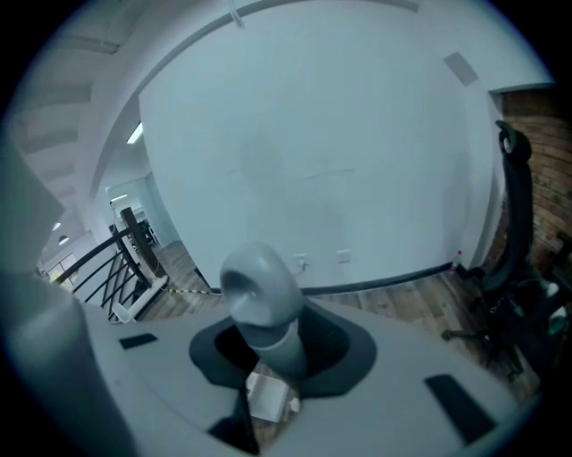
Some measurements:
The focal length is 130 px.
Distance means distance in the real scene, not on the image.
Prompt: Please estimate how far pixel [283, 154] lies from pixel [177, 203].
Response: The distance from pixel [283, 154] to pixel [177, 203] is 35.4 inches.

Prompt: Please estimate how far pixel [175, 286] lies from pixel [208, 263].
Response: The distance from pixel [175, 286] to pixel [208, 263] is 46.7 inches.

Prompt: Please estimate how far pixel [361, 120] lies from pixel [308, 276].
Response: The distance from pixel [361, 120] to pixel [308, 276] is 40.1 inches.

